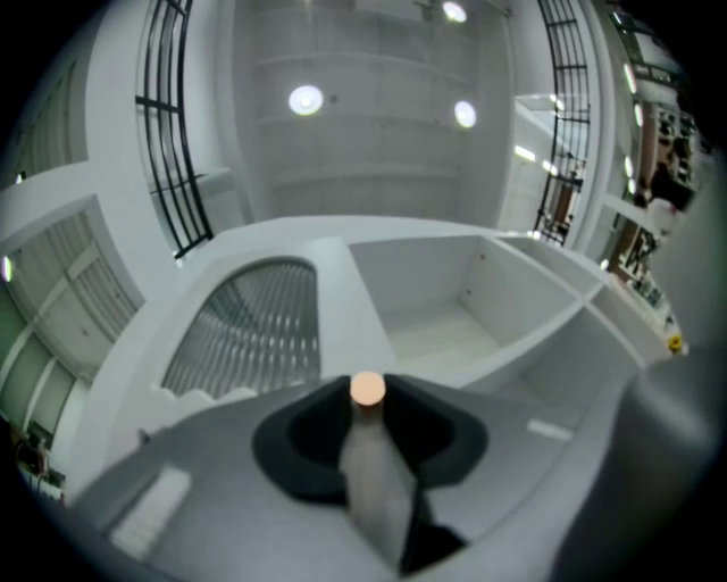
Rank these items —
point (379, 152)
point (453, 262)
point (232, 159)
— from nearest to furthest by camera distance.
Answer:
1. point (453, 262)
2. point (232, 159)
3. point (379, 152)

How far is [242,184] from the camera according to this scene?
94.25 inches

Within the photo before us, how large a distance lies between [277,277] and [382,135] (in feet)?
15.240

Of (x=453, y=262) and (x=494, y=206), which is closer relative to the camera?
(x=453, y=262)

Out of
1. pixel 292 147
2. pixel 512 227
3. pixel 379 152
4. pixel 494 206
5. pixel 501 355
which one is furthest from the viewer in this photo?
pixel 512 227

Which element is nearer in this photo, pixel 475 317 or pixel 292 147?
pixel 475 317

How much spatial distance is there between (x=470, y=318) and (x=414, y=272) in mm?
259

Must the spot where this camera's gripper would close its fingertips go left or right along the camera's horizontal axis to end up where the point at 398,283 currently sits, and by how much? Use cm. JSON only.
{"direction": "right", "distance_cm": 7.8}

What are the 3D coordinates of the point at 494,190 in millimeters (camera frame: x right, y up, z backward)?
(3620, 2814, -3664)

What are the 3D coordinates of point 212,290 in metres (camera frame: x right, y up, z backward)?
(-0.241, 0.001, -0.218)

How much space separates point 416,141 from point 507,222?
12.458 feet

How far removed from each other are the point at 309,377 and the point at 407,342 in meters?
0.346

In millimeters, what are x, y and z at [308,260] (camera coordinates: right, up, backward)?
(-93, 50, -273)

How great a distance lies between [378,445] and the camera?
9.3 centimetres

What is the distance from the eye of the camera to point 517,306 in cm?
34.0

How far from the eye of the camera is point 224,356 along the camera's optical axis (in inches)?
5.31

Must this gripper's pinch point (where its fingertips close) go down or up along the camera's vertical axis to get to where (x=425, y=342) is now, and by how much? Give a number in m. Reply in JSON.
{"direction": "down", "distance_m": 0.084}

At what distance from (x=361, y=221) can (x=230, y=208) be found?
3.224 meters

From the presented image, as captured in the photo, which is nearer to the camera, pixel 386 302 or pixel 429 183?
pixel 386 302

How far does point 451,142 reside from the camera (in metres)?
3.267

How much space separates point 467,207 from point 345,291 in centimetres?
575.2

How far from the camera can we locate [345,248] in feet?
1.014

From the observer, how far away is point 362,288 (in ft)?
0.680

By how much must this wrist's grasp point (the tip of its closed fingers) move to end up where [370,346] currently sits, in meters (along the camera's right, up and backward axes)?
(-0.003, 0.007, -0.029)

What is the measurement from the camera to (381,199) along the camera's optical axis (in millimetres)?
4127

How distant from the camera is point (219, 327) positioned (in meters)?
0.164

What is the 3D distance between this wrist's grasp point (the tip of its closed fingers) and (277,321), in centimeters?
12.3
